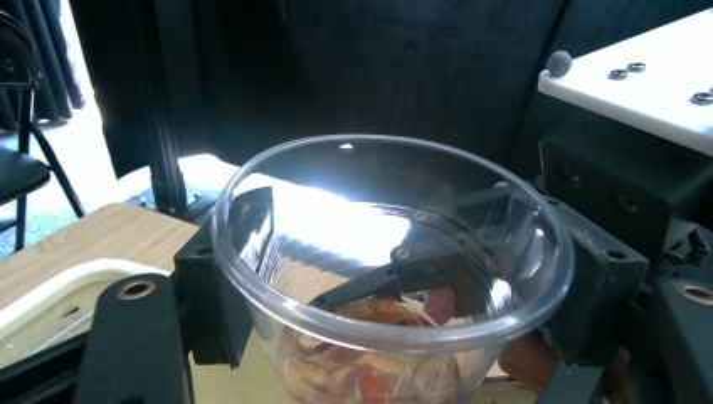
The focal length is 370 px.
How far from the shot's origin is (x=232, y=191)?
0.302 ft

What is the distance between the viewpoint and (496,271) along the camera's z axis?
0.113 meters

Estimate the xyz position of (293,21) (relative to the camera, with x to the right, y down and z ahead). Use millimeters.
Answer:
(-190, -547, 1097)

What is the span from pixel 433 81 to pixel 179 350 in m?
1.087

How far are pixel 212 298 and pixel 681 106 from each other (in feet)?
0.413

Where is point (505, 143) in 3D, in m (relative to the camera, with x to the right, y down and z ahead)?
(0.432, -0.170, 1.058)

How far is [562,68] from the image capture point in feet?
0.369

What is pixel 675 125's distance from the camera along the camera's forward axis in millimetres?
92

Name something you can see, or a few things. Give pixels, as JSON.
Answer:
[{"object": "clear plastic cup", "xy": [390, 260]}]

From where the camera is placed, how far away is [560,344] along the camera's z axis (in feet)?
0.274

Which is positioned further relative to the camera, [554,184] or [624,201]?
[554,184]

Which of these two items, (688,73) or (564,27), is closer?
(688,73)

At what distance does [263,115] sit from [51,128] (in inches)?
54.99

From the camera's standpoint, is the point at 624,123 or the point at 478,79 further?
the point at 478,79

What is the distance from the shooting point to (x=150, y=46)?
1.150 m

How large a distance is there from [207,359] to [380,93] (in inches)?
43.27

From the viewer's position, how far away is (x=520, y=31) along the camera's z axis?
0.917 metres

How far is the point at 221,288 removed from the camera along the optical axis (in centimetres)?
7.6
